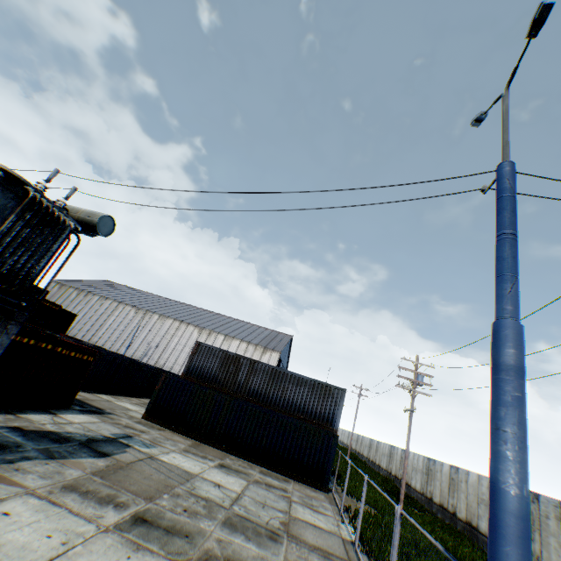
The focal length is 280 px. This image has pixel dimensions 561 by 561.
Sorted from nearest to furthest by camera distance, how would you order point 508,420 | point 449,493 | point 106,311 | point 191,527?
point 508,420, point 191,527, point 449,493, point 106,311

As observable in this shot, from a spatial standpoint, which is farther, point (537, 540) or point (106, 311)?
point (106, 311)

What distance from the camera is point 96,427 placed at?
42.3 ft

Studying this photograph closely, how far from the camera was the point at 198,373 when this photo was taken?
21.6 metres

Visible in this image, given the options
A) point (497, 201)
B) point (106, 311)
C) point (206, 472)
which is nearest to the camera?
point (497, 201)

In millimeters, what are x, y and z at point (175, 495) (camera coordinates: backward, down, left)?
(-8742, 6707, 3265)

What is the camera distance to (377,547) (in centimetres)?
994

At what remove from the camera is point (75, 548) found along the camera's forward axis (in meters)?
5.14

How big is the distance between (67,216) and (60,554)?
8.13m

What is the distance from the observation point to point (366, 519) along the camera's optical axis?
13305mm

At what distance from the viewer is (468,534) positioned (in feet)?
55.1

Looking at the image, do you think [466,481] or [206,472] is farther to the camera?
[466,481]

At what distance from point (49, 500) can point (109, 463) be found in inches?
135

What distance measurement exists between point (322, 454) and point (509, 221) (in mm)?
16981

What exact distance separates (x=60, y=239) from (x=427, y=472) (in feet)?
98.5

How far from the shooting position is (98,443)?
11.0 metres

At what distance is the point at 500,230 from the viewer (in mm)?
3875

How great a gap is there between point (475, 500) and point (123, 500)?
66.0 ft

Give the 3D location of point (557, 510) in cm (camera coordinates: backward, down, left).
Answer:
(-1189, 975, -1176)

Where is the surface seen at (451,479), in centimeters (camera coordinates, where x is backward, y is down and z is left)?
(-1998, 1415, -1221)

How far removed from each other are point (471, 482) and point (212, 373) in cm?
1862

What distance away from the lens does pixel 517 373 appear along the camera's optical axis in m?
3.01

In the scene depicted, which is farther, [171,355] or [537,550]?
[171,355]
